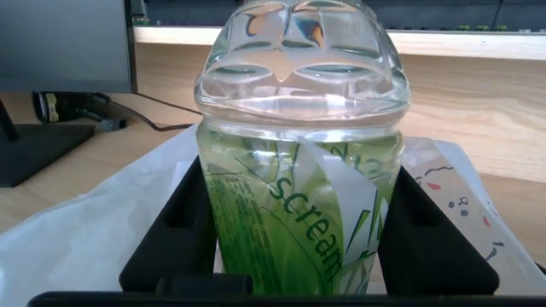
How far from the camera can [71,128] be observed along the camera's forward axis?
1.578ft

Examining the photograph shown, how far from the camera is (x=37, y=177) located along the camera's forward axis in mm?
365

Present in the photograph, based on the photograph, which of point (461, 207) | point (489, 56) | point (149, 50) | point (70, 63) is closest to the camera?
point (461, 207)

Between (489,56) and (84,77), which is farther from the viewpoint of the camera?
(84,77)

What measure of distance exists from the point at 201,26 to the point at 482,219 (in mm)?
349

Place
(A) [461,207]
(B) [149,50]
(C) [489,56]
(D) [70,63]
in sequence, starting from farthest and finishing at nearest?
(B) [149,50]
(D) [70,63]
(C) [489,56]
(A) [461,207]

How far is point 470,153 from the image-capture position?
38.8 centimetres

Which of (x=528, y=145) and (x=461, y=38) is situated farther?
(x=528, y=145)

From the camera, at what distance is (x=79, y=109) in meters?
0.53

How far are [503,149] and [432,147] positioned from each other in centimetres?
26.8

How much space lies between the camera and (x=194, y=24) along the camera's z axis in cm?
36.7

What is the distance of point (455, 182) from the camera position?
178 mm

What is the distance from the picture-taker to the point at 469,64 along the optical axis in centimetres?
34.2

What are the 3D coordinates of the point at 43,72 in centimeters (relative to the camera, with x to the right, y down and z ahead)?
(-29.4, -10.6, 35.6)

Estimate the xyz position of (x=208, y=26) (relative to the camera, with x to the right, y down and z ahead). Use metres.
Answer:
(-0.080, -0.161, 0.350)

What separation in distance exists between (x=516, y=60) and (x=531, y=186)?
16.4 cm

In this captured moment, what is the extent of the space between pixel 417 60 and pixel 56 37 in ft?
1.50

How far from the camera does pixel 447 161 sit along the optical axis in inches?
7.23

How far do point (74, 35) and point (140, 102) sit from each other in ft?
0.64

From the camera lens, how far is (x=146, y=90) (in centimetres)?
51.8

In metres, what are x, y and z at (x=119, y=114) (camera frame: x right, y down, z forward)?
(-0.292, -0.076, 0.532)

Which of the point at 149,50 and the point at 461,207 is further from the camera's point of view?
the point at 149,50

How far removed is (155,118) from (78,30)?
0.21m
